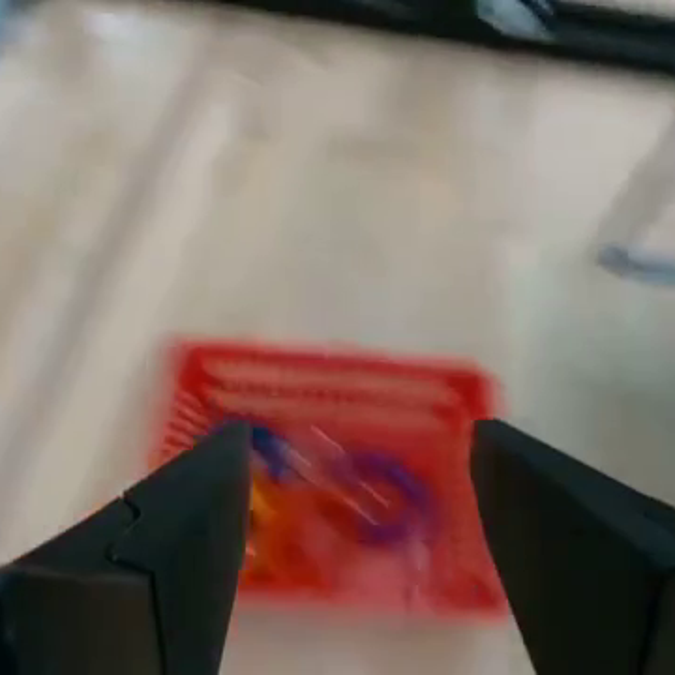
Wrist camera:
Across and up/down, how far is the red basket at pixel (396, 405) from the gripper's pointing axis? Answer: Right: 3.8cm and down: 8.4cm.
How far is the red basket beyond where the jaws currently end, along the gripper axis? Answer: 18.2cm.
